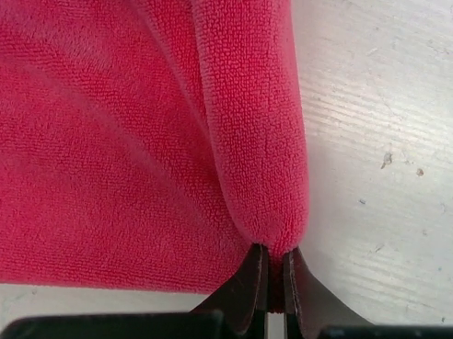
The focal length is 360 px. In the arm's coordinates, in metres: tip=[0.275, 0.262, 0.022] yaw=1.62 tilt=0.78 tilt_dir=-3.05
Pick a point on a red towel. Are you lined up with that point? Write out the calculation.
Red towel: at (142, 141)
Going straight down, the gripper lands at: (277, 249)
Offset right in the image ≈ -0.054 m
Offset up in the image ≈ 0.046 m
Image right, in the arm's axes = (cos(yaw), sin(yaw)) = (cos(1.62), sin(1.62)) = (-0.049, 0.999)
Image up, in the arm's axes = (-sin(yaw), cos(yaw)) = (-0.999, -0.049)
Move = offset right × image right + offset up × image up = -0.054 × (-0.049, 0.999) + 0.046 × (-0.999, -0.049) = (-0.043, -0.056) m
Target = tip + move = (0.275, 0.262) + (-0.043, -0.056) = (0.232, 0.206) m
Length of the move = √((-0.043)² + (-0.056)²) = 0.071 m
Lined up (within 0.02 m)? 0.071 ≥ 0.02, so no
